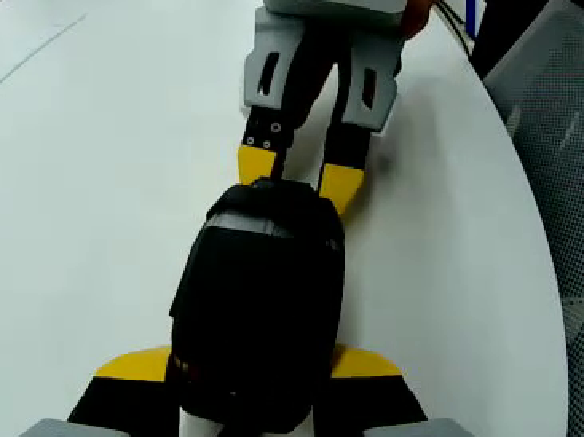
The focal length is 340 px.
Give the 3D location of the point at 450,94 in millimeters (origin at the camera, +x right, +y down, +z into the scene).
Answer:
(171, -126, 311)

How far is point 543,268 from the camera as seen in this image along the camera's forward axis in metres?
0.195

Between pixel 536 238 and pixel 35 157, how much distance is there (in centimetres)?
40.3

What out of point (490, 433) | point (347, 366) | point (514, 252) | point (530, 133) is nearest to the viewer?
point (347, 366)

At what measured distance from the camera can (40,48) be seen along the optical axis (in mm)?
340

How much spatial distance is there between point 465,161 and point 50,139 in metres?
0.349

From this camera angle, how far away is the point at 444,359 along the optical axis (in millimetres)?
157

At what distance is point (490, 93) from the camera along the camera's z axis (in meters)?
0.336

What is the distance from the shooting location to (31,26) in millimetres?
402

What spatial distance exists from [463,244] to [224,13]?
16.34 inches

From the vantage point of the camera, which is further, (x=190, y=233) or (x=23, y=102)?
(x=23, y=102)

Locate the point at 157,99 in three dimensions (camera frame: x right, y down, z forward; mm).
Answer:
(-117, -103, 264)

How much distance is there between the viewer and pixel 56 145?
222 millimetres

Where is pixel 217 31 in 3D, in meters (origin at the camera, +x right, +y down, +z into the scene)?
(-0.088, -0.229, 0.359)

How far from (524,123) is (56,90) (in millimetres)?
493

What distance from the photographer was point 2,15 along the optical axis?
485mm

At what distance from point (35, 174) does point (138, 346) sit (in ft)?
0.538

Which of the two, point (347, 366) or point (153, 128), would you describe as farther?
point (153, 128)

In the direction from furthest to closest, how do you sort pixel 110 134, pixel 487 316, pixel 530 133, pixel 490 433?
pixel 530 133, pixel 110 134, pixel 487 316, pixel 490 433

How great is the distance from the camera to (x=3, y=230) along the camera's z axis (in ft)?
0.562

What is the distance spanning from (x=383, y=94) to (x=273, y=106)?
6.2cm

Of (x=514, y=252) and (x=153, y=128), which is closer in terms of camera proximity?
(x=514, y=252)

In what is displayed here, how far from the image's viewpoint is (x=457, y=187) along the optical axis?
23.0cm
